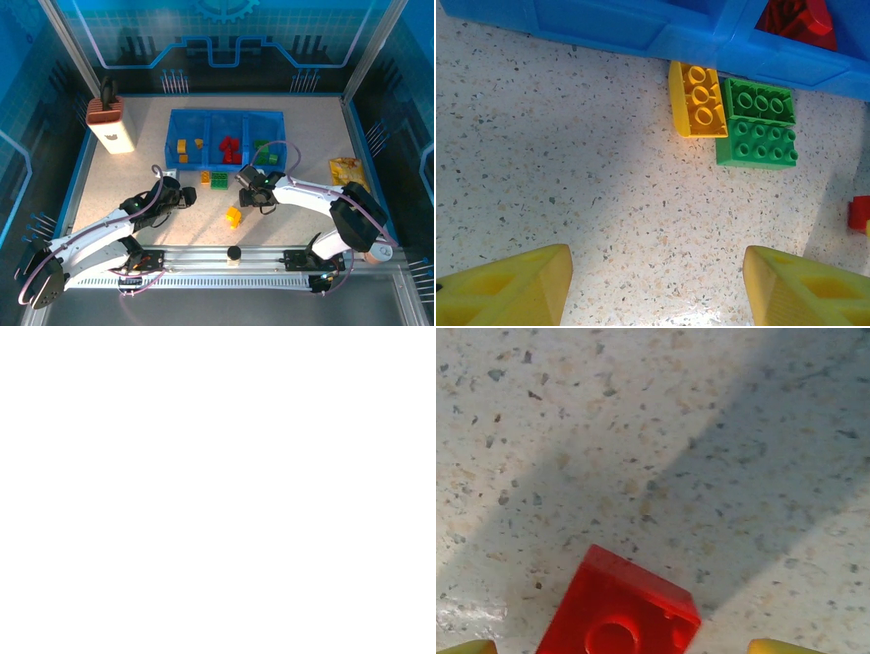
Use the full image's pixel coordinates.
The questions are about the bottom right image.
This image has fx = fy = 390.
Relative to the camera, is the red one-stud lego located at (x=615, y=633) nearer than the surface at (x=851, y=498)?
Yes.
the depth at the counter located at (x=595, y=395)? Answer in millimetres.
106
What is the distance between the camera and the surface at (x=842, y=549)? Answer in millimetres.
113
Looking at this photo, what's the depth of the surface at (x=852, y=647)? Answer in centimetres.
11.6
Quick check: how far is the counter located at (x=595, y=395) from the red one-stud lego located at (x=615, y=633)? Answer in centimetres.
6.3
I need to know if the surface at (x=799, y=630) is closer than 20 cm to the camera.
Yes.
